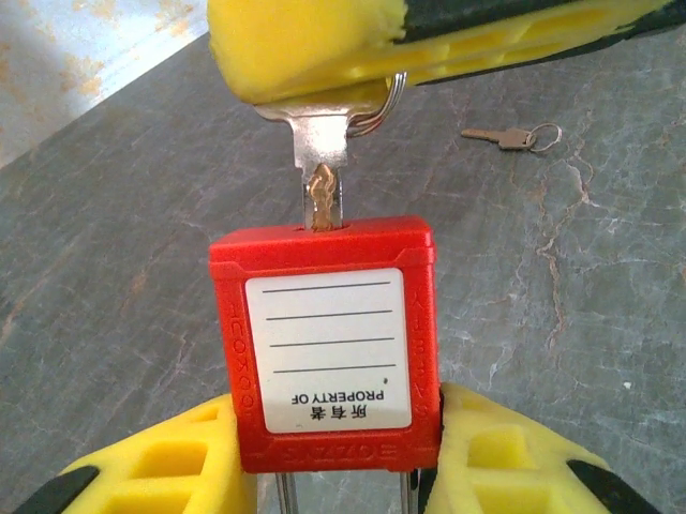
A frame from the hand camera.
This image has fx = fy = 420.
In this picture, how far from the camera is the red padlock at pixel [326, 343] (mm)? 75
Between the key at pixel [322, 171] and the surface at [502, 169], what's closest to the camera? key at pixel [322, 171]
How far away does the table at pixel [107, 268] sit from the point where this was shot (mm)? 334
Tell me the distance from the camera to the surface at [85, 210]. (in mm) 396
Taking depth into account, what's the distance between the key at pixel [322, 171] and the red padlock at pixel [326, 343] (mm)? 31
Which one is more in the foreground, the surface at [625, 263] or the surface at [44, 335]? surface at [625, 263]
Which has the larger depth value, the surface at [553, 359] or the surface at [453, 103]? surface at [453, 103]
